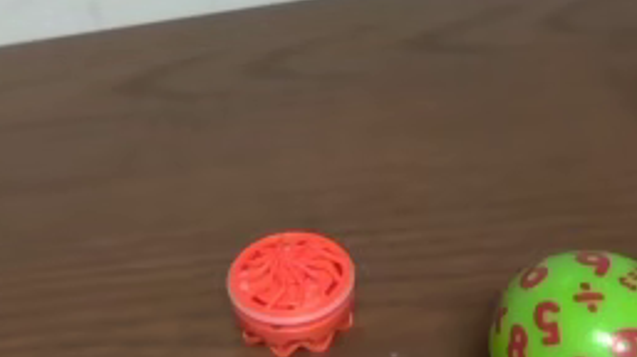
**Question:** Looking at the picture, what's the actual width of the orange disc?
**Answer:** 4.8 cm

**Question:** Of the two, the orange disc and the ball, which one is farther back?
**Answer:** the orange disc

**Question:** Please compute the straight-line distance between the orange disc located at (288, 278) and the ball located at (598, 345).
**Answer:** 12.5 cm

